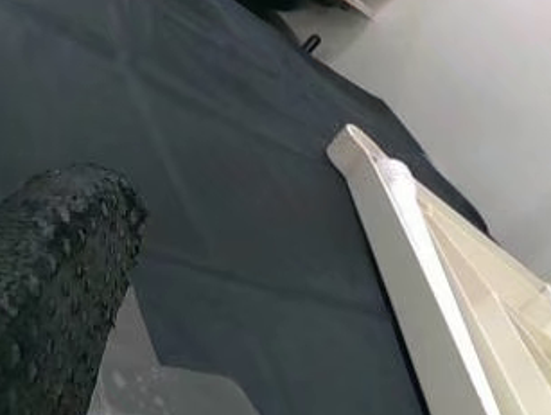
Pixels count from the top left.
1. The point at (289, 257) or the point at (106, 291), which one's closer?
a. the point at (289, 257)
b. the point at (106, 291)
b
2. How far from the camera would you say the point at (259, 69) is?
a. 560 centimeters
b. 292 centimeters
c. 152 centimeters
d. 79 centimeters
d
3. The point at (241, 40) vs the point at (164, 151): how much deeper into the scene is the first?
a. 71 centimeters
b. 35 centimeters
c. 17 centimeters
b
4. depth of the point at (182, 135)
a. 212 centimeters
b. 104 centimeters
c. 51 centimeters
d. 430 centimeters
c
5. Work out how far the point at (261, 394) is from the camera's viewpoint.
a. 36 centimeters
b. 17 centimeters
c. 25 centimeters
a
